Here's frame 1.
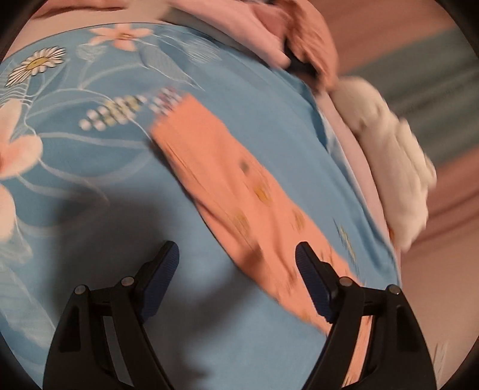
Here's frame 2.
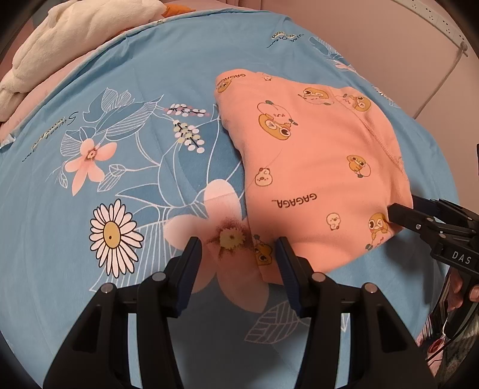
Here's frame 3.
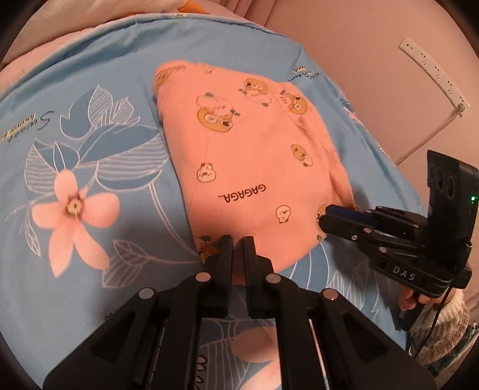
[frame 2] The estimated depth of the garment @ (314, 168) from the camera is 13.5 centimeters.
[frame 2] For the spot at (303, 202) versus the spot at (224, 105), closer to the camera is the spot at (303, 202).
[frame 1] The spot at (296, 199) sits 23.7 centimeters from the camera.
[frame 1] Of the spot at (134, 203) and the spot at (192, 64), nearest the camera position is the spot at (134, 203).
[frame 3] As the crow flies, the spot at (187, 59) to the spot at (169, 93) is 14.4 centimeters.
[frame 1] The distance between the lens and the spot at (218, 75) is 21.8 centimeters.
